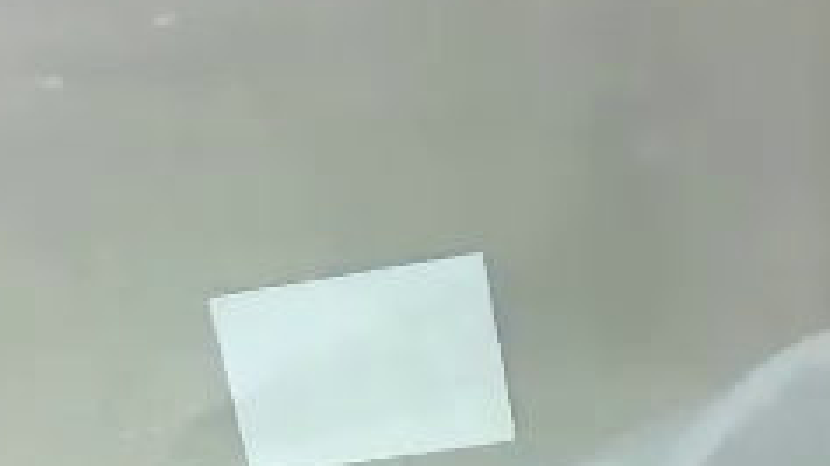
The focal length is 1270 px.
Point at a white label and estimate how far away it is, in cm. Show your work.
Position in the image: (362, 369)
Edge pixels: (230, 391), (499, 346)
Apparent span = √((499 - 230)² + (391 - 346)²) = 273 px
Physical span ≈ 5.1 cm
Depth = focal length × physical span / apparent span = 1270 × 5.1 / 273 = 23.7 cm
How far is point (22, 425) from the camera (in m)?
0.244
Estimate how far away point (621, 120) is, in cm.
21.1
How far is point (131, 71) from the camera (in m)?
0.220
